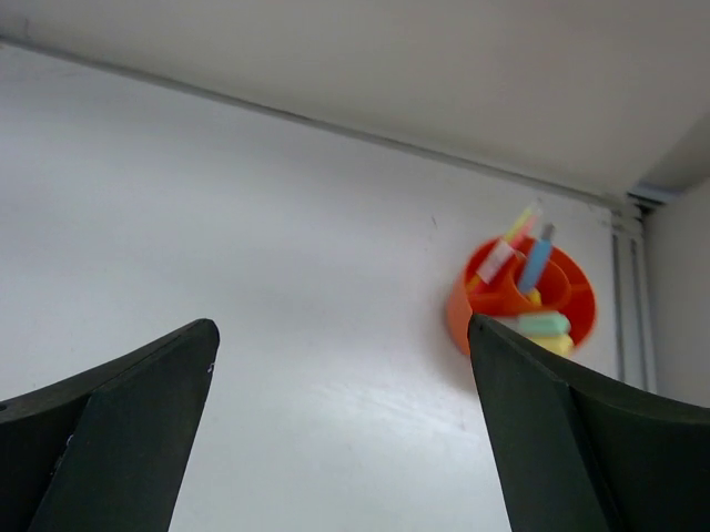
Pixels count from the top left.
* **forward reach from the gripper tips to the blue pen at pixel (540, 252) (centimeters):** 22.4
* **the blue pen at pixel (540, 252) left or right of hand:** right
